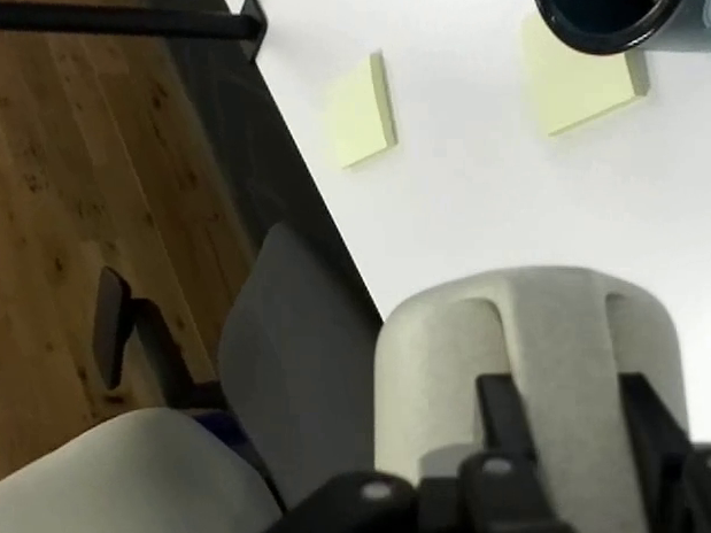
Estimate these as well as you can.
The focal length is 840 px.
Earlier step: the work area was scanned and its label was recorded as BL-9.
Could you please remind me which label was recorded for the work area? The label was BL-9.
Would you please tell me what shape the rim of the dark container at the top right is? The rim is round.
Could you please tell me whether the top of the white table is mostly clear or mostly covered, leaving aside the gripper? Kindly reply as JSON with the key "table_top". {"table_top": "mostly clear"}
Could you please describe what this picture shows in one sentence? A gripper is held over a white table with two pale yellow pads and a dark mug-like container, beside a grey office chair on a wooden floor.
Is the spot at pixel (651, 508) farther from the camera than the spot at pixel (1, 441), or is it the other way around? the spot at pixel (1, 441)
Identify whichever of the notes at (577, 79) and the spot at pixel (201, 136) lies farther from the camera. the spot at pixel (201, 136)
